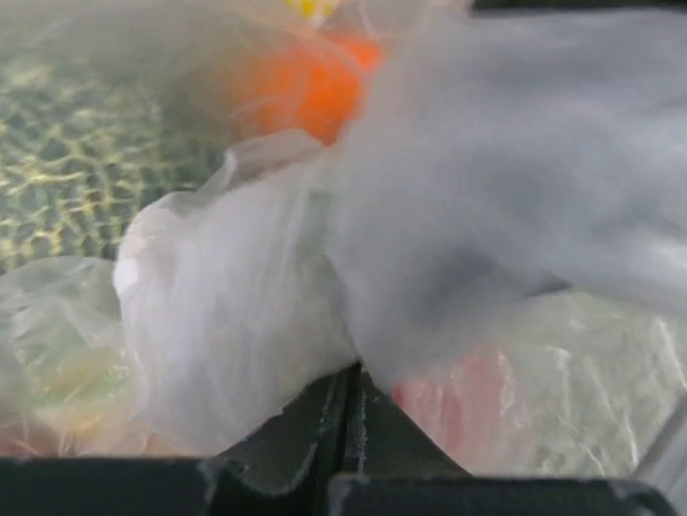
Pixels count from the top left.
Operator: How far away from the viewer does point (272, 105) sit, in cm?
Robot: ~25.3 cm
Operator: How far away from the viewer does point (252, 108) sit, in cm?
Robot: ~25.3 cm
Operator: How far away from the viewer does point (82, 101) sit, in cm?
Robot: ~23.9 cm
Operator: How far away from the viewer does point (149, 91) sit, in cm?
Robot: ~24.6 cm
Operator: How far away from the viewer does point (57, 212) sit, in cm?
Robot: ~23.7 cm
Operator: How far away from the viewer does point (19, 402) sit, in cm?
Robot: ~23.4 cm
